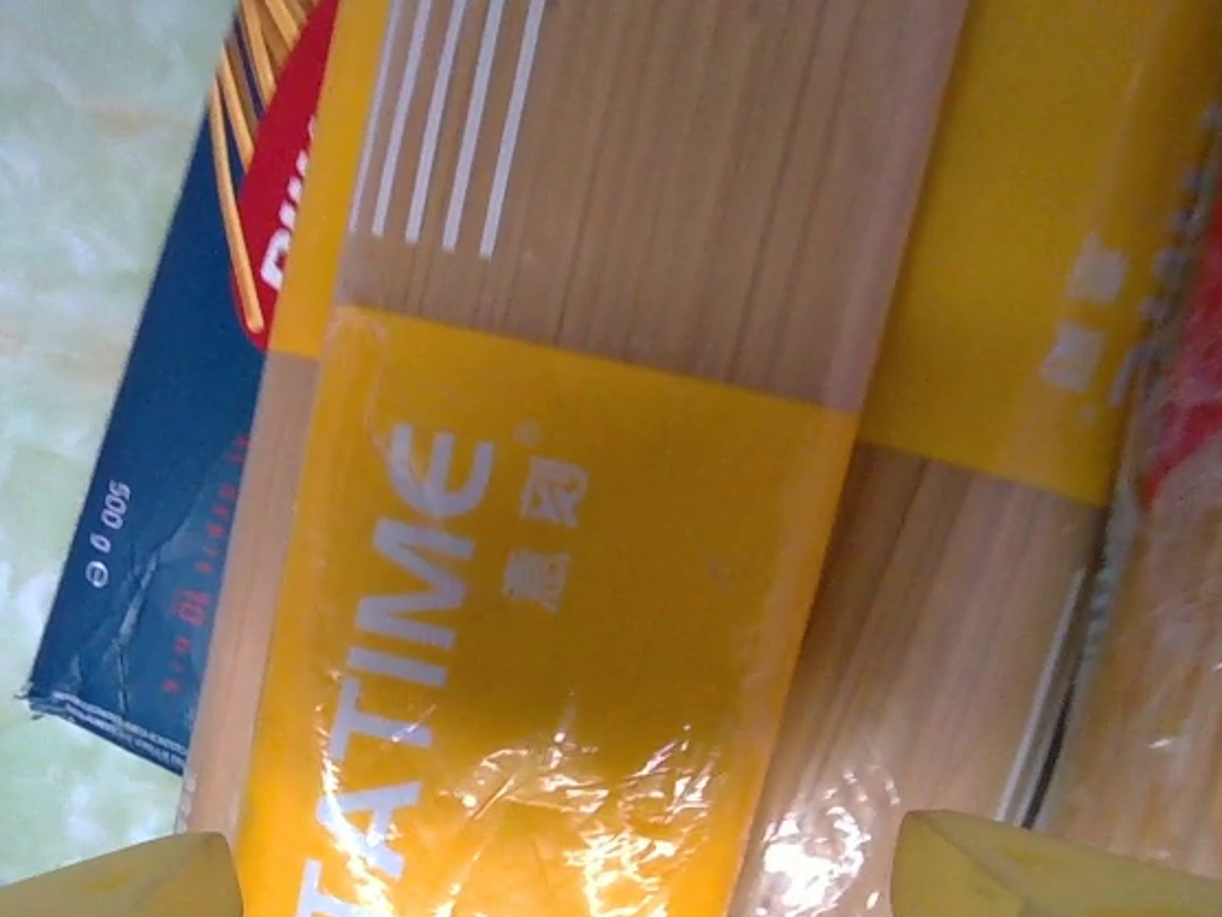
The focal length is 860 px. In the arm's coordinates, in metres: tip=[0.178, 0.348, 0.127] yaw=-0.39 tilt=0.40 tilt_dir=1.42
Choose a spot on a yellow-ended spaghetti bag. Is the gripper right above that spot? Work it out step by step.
Yellow-ended spaghetti bag: at (542, 659)
Going straight down, the gripper lands at: (586, 758)
Gap right in the image ≈ -0.005 m
Gap up in the image ≈ 0.015 m
Image right, in the arm's axes = (cos(yaw), sin(yaw)) = (cos(-0.39), sin(-0.39)) = (0.925, -0.380)
Image up, in the arm's axes = (-sin(yaw), cos(yaw)) = (0.380, 0.925)
Move = gap right * image right + gap up * image up = -0.005 * (0.925, -0.380) + 0.015 * (0.380, 0.925) = (0.001, 0.016) m
Target = tip + move = (0.178, 0.348) + (0.001, 0.016) = (0.179, 0.364) m
Distance to move = sqrt(0.001^2 + 0.016^2) = 0.016 m
Lined up (within 0.02 m)? 0.016 < 0.02, so yes
